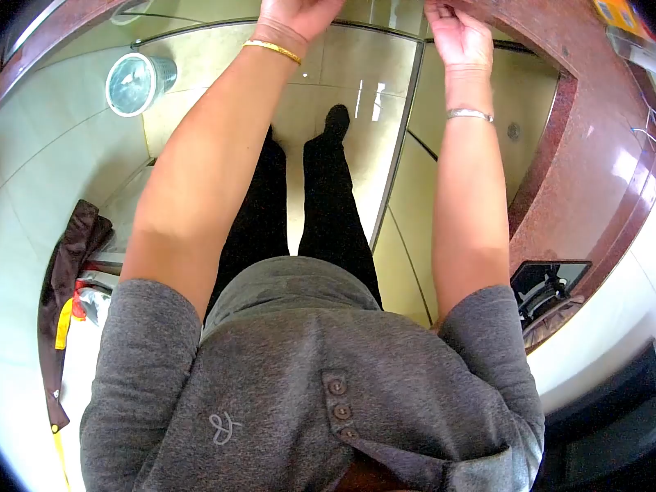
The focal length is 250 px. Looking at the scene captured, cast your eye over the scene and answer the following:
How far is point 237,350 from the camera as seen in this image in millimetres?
165

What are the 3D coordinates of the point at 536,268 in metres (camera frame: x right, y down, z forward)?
(0.553, 0.059, 0.500)

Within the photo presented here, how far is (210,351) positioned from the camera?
0.156 m

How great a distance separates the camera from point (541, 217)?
12.51 inches

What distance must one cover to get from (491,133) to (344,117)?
79.9cm

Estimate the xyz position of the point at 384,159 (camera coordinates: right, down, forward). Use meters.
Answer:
(0.259, -0.397, 1.096)

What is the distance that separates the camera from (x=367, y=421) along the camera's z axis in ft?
0.489

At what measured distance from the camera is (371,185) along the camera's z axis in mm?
1194

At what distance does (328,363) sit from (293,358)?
33 millimetres

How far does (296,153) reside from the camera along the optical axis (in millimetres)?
926

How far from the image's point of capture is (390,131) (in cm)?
100.4

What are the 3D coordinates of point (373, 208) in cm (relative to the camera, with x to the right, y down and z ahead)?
(22.8, -18.6, 124.3)

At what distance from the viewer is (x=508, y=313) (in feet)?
0.588

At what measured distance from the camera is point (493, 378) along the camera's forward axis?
0.500 ft
